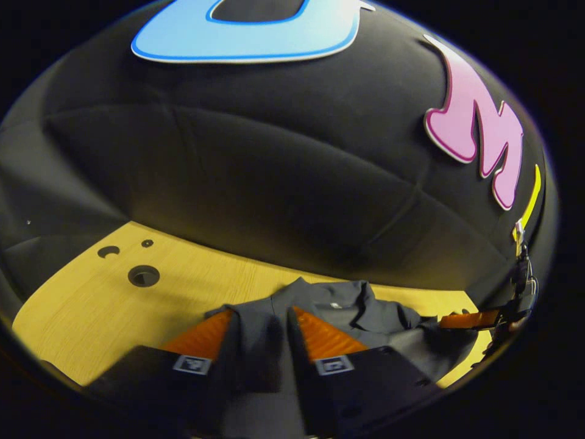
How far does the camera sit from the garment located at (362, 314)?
About 28.3 centimetres from the camera.
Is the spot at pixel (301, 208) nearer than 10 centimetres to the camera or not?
no
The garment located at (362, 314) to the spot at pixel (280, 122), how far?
About 34.0 centimetres, straight-line.
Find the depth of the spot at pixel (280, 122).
Roughly 17.7 centimetres from the viewpoint.
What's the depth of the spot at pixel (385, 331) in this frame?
It's roughly 25.7 centimetres from the lens.
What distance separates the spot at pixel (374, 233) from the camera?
Somewhere near 27.1 centimetres.
